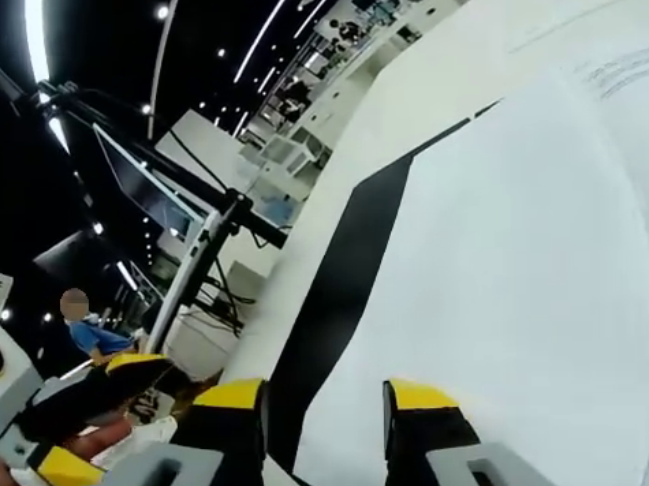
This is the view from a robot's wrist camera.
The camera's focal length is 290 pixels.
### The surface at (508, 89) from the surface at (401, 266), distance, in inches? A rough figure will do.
It comes to 8 in.

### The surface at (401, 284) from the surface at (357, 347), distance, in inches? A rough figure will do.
It comes to 2 in.

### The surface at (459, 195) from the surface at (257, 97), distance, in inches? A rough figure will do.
It comes to 220 in.

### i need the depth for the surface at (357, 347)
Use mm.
The surface at (357, 347) sits about 186 mm away.

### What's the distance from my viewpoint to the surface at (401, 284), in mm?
Roughly 187 mm from the viewpoint.

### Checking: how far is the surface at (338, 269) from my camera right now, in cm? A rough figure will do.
I'd estimate 28 cm.

